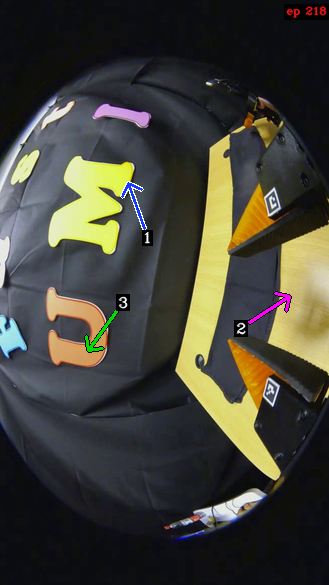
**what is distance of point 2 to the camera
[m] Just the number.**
0.231

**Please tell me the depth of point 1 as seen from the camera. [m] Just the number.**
0.450

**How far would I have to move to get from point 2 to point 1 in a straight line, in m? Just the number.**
0.609

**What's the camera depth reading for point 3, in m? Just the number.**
0.518

